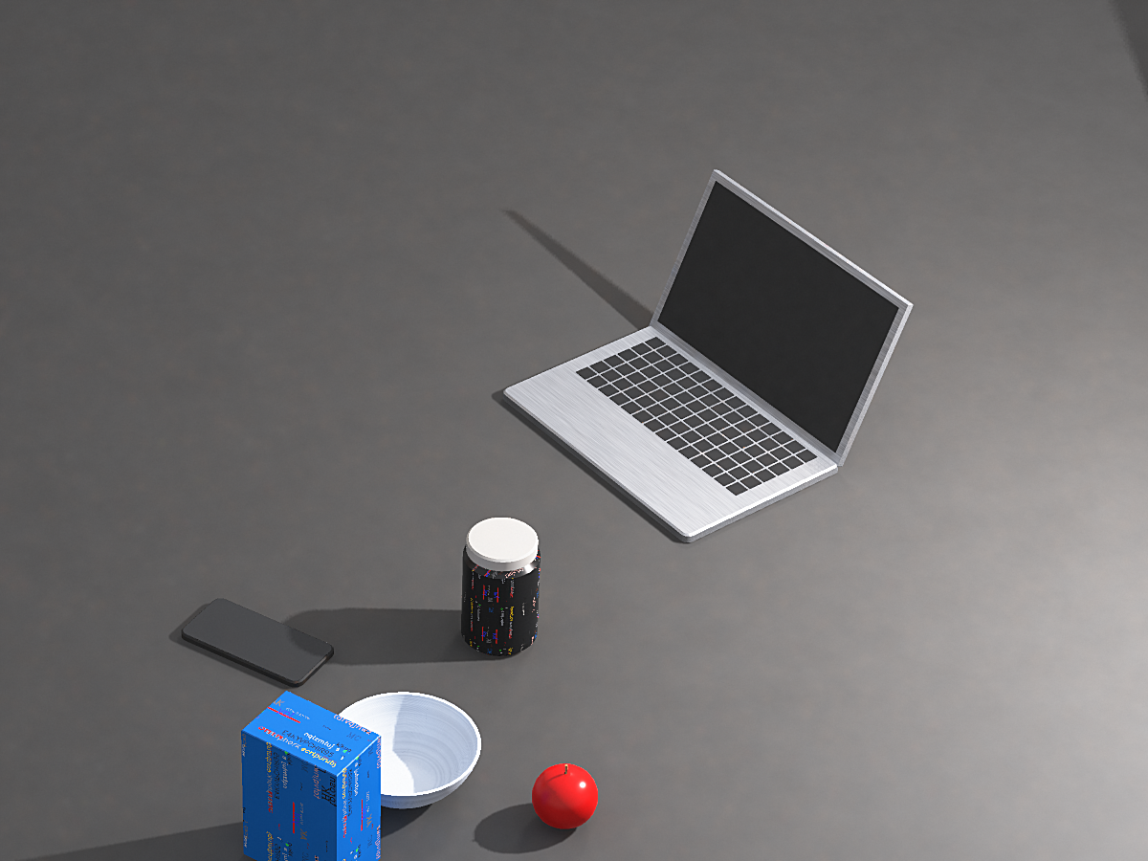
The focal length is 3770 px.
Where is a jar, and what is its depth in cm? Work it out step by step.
Pixel: (500, 586)
Edge pixels: (499, 655), (502, 518)
Apparent size = sqrt((502 - 499)^2 + (655 - 518)^2) = 137 px
Physical size ≈ 13.5 cm
Distance from the camera = focal length * physical size / apparent size = 3770 * 13.5 / 137 = 371.5 cm
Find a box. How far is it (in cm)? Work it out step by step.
Pixel: (310, 785)
Edge pixels: (242, 775), (380, 775)
Apparent size = 380 - 242 = 138 px
Physical size ≈ 12.3 cm
Distance from the camera = focal length * physical size / apparent size = 3770 * 12.3 / 138 = 336.0 cm
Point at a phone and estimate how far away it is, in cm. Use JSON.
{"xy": [257, 642], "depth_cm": 363.6}
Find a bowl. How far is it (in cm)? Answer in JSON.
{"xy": [418, 745], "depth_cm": 352.4}
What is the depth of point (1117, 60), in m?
4.58
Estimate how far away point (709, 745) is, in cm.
355.2
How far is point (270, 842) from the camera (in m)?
3.38
